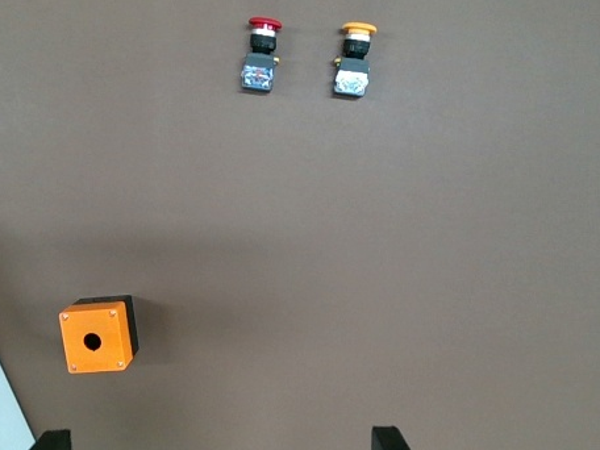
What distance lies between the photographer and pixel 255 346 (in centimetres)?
65.7

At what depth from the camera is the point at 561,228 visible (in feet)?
2.132

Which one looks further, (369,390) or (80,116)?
(369,390)

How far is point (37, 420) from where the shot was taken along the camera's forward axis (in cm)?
65.9

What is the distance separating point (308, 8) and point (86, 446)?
0.640 m

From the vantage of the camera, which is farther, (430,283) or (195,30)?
(430,283)

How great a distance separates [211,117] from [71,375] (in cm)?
39.0

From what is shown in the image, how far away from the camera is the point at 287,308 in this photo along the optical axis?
0.651 m

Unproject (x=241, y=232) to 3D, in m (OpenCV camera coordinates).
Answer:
(-0.074, 0.010, 0.636)

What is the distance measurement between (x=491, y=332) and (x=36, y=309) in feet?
1.945

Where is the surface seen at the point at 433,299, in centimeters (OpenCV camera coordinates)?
(16.8, 9.5, 65.7)

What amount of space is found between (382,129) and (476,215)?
0.516 feet

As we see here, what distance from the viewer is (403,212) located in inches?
25.21

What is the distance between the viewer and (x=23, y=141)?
0.610m

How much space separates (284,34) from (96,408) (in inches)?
21.31

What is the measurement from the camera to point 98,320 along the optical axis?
57.9cm

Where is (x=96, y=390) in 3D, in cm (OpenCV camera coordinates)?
(-27.5, 22.4, 65.7)

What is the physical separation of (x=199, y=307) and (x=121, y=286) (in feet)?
0.342

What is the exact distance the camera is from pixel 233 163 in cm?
62.4

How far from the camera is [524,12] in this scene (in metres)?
0.614
